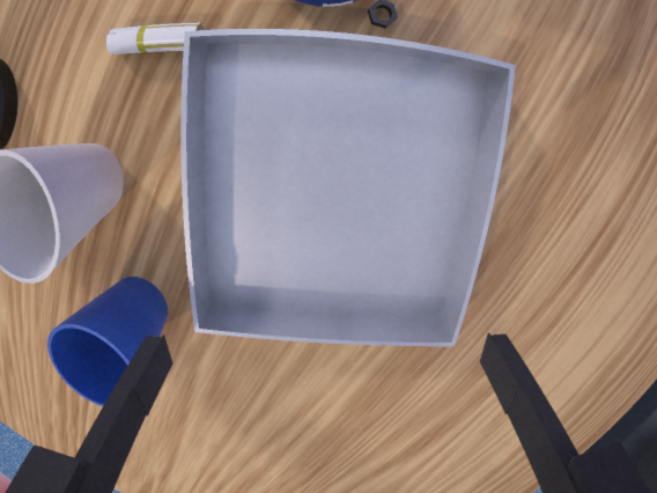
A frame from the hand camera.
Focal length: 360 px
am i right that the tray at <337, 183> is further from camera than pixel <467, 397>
Nope
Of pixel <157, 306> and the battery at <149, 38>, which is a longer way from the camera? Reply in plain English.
Between the battery at <149, 38> and pixel <157, 306>, the one that lies farther from the camera is pixel <157, 306>.
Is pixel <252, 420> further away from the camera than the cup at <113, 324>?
Yep
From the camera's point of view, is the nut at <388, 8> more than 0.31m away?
Nope
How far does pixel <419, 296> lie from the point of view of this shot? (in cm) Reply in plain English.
The camera sees pixel <419, 296> at a depth of 27.0cm.
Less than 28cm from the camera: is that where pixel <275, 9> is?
Yep
